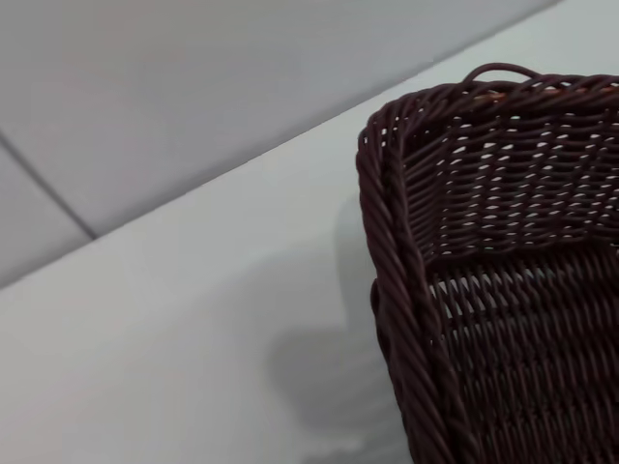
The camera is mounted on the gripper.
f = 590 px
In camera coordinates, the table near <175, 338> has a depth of 37.2 centimetres.
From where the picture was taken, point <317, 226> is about 39.2 centimetres away.
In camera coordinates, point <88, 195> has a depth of 41.3 centimetres.
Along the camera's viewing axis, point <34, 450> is 35.0 centimetres out.
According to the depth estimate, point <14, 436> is 35.7 centimetres from the camera.
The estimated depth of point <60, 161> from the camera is 38.5 centimetres.
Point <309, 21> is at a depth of 38.6 centimetres.
